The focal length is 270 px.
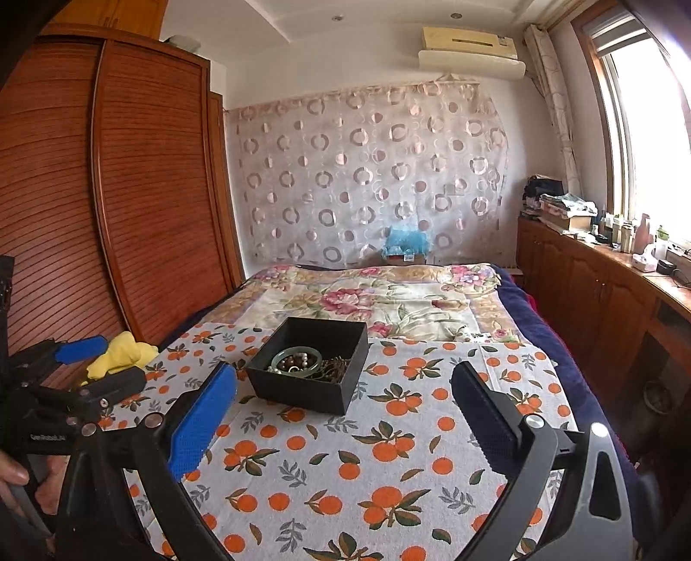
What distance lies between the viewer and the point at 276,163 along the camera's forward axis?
6.638 feet

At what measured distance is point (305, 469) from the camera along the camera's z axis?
22.7cm

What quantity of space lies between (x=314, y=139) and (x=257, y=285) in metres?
1.31

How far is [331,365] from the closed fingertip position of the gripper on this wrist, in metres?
0.23

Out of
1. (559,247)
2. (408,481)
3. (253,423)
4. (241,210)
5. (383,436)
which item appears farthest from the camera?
(241,210)

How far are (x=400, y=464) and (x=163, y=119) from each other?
1.41 meters

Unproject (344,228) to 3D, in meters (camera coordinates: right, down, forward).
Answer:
(0.006, -0.516, 2.158)

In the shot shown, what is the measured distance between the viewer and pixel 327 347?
0.40 meters

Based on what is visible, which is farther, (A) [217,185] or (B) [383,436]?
(A) [217,185]

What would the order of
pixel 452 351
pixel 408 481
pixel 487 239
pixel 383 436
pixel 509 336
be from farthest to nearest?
pixel 487 239 > pixel 509 336 > pixel 452 351 > pixel 383 436 > pixel 408 481

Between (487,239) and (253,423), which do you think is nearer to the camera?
(253,423)

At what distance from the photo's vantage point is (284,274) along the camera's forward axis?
1.53m

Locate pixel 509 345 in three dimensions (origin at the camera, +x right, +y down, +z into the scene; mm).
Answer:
(264, 86, 359)

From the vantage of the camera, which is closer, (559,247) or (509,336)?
(509,336)

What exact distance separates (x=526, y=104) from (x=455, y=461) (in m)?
2.51

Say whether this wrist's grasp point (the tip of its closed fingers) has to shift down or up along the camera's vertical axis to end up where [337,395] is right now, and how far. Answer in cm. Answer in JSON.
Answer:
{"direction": "down", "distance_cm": 7.7}

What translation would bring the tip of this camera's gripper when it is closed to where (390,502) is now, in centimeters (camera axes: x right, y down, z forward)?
(4.1, 15.7, 5.5)

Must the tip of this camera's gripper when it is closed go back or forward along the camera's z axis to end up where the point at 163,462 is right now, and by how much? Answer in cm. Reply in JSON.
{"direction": "back", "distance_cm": 8.2}

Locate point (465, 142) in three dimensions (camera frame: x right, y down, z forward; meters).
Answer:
(0.942, -1.154, 1.670)

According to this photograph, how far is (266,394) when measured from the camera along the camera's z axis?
317 mm

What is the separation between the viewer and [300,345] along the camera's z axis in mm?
411

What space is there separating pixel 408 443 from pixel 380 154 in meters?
2.05

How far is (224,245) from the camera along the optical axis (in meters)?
1.39

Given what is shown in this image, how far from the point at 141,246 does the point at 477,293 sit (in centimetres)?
149.0

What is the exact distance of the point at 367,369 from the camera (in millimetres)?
366

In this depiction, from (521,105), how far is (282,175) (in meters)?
2.15

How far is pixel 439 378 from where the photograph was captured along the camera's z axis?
0.33m
